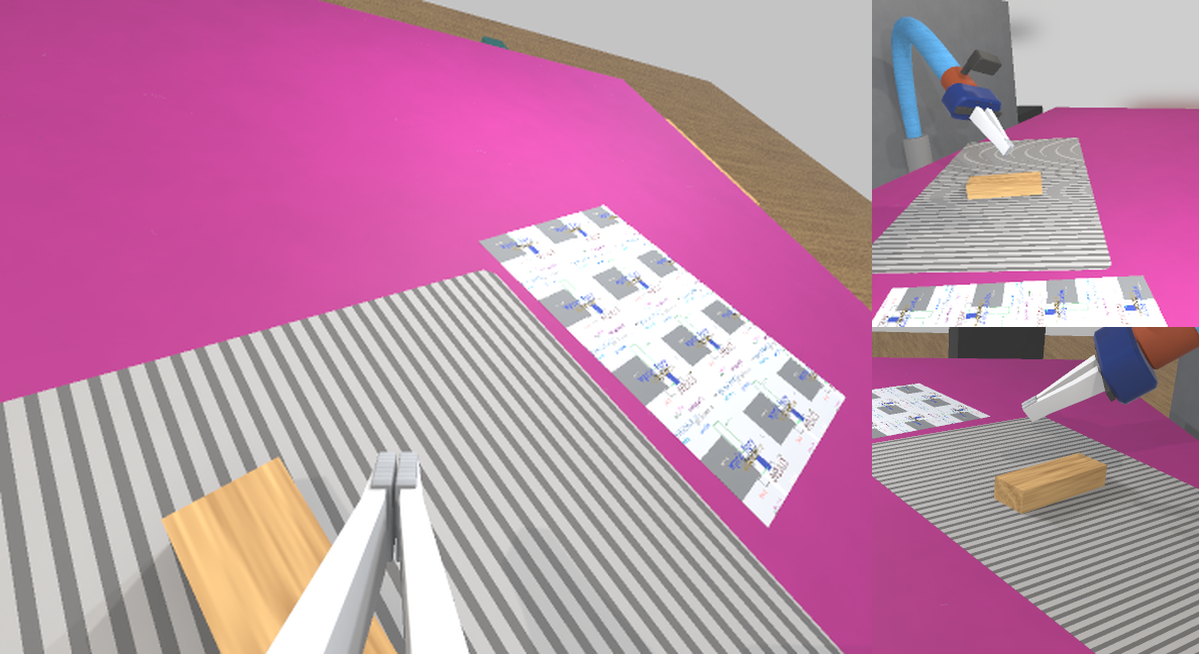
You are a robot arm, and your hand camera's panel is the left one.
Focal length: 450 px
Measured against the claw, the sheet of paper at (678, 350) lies right.
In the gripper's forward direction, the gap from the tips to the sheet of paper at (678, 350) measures 24.2 cm.
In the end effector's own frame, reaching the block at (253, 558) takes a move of 5.9 cm left, 4.4 cm down and 2.5 cm forward.
